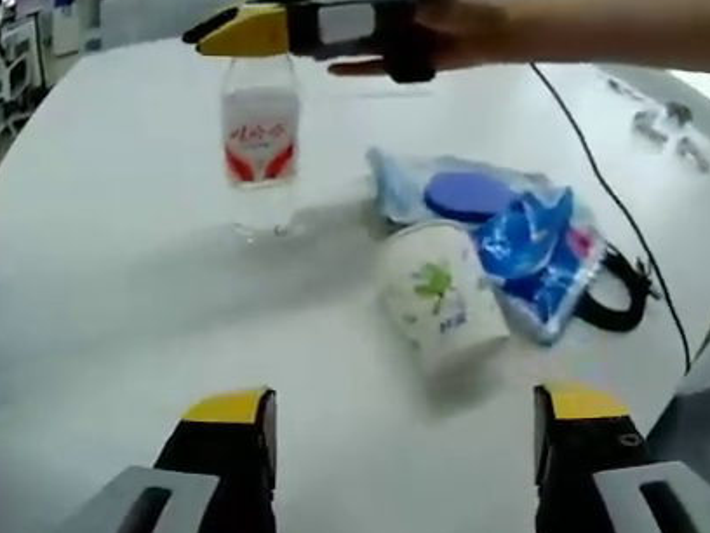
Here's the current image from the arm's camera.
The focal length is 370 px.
Measured across, the white paper cup comes to 6cm.
The z-distance from the camera to the bottle is 20cm.
Seen from the camera, the blue disc lies at a depth of 36cm.
Measured from the camera, the white paper cup is 20cm away.
